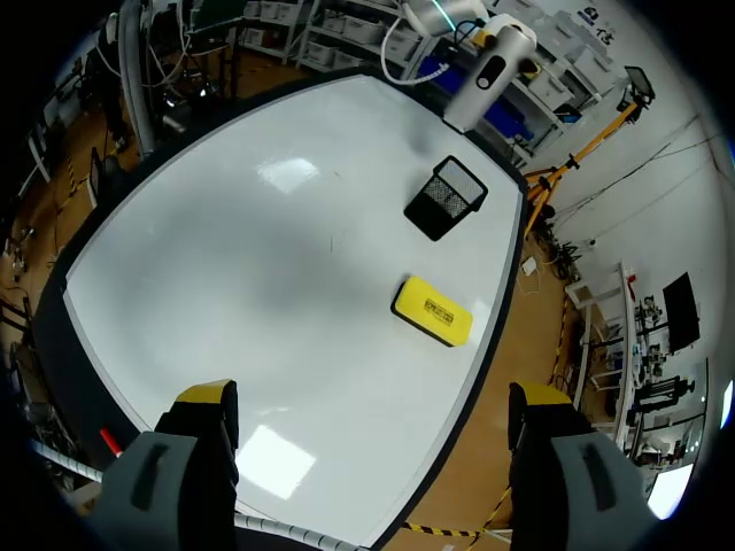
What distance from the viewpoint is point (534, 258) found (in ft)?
6.10

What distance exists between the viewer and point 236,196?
0.28 meters

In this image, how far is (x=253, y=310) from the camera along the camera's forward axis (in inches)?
9.59

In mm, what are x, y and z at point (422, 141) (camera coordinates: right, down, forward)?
(108, -310, 469)

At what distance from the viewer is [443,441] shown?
263 millimetres

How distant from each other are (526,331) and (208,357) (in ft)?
6.14

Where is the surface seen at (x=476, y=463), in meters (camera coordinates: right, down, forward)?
(0.606, 1.078, 1.034)

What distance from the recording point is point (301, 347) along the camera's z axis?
25.0cm

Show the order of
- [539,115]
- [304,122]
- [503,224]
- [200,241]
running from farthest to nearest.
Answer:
[539,115], [503,224], [304,122], [200,241]

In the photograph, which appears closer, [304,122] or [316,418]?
[316,418]

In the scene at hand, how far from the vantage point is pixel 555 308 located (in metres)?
1.77

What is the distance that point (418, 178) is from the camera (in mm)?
413

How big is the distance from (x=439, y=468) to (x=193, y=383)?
0.32 m

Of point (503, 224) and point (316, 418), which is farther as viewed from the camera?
point (503, 224)

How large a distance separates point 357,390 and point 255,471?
6.19 inches

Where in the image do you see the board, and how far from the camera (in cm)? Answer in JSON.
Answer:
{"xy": [287, 287], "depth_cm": 26.7}

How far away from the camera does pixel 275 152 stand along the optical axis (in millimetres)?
324
